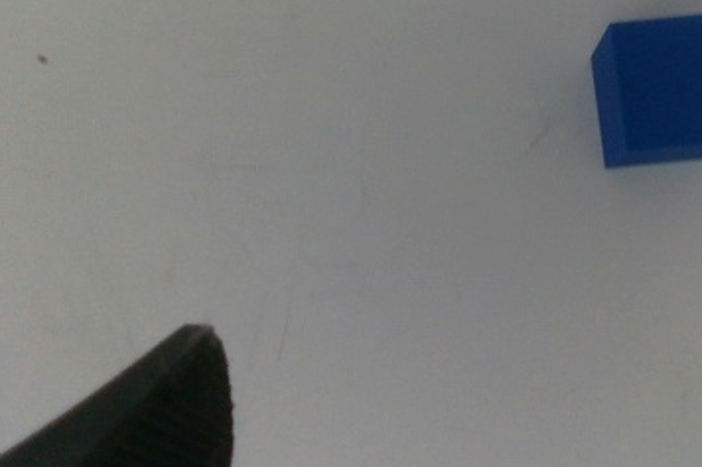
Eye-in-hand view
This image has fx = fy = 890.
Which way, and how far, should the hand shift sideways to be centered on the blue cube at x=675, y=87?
Close to 7.2cm right.
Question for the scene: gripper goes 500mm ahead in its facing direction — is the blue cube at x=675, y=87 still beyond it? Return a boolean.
False
